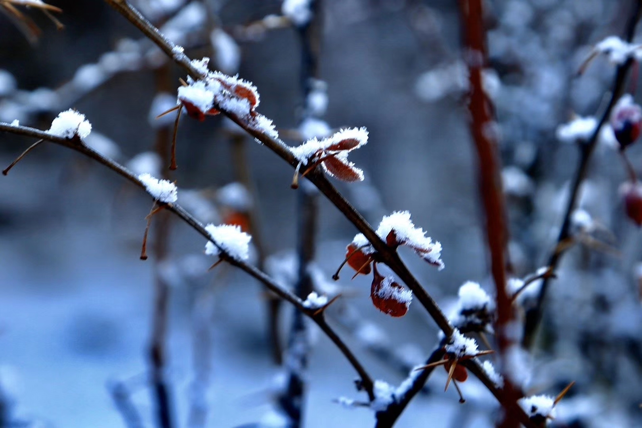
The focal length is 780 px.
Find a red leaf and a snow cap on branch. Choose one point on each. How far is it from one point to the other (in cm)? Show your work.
Red leaf: pixel (389, 296), depth ≈ 18.9 cm
Snow cap on branch: pixel (228, 241), depth ≈ 20.2 cm
Gap in the image plane ≈ 4.3 cm
Depth gap = 20.2 - 18.9 = 1.3 cm
Total distance = √(gap in the image plane² + depth gap²) = √(4.3² + 1.3²) = 4.5 cm
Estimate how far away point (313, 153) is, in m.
0.18
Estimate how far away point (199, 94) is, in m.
0.17
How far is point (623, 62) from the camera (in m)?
0.25
